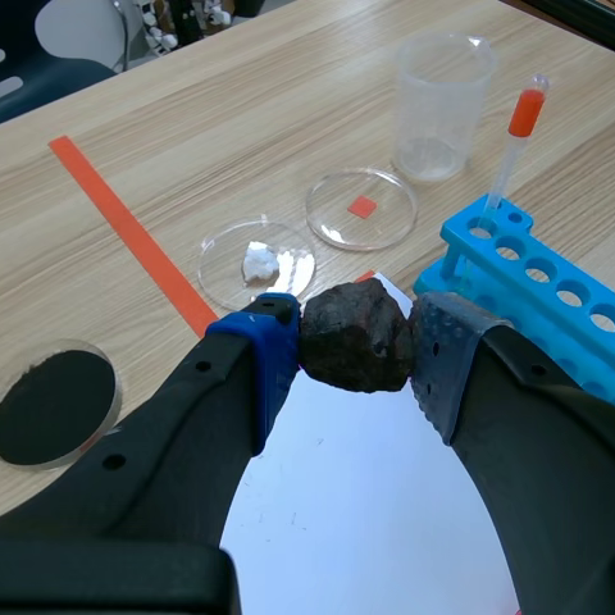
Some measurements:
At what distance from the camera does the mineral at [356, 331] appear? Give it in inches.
5.1 in, roughly.
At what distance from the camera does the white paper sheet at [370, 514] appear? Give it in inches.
11.4 in, roughly.
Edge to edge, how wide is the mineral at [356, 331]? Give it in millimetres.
The mineral at [356, 331]: about 30 mm.
